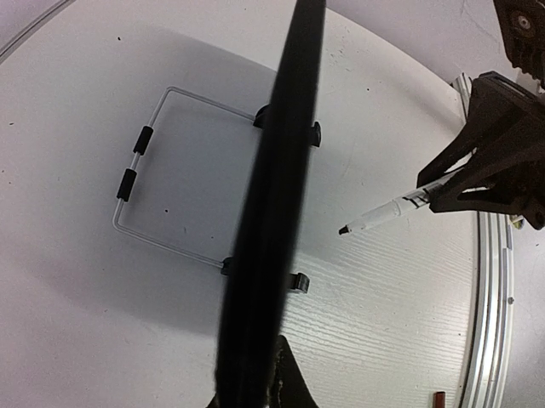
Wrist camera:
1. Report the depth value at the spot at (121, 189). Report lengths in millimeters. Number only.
231
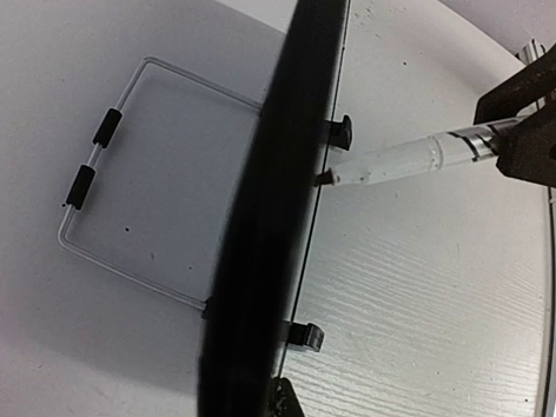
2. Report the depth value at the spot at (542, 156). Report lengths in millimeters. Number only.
93
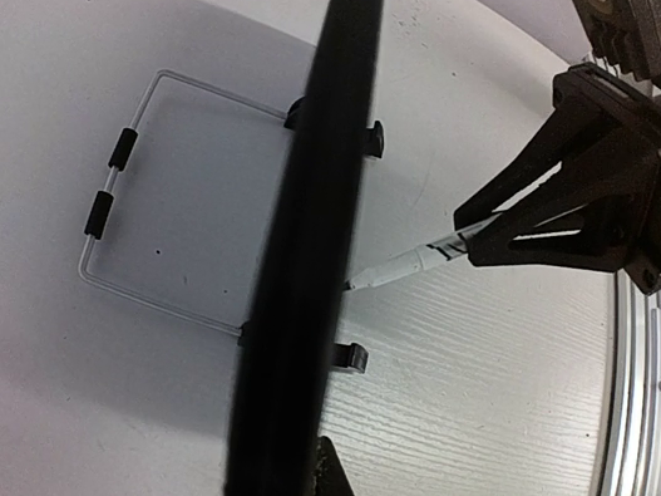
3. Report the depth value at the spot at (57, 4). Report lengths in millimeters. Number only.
272
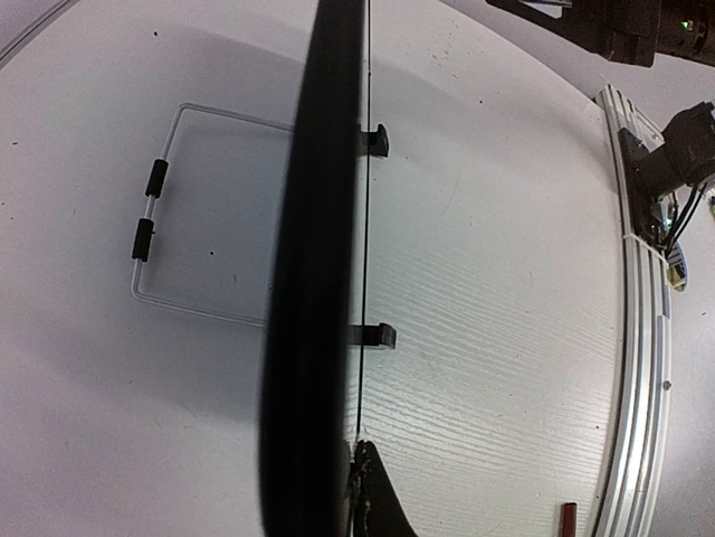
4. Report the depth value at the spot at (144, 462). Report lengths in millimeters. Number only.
186
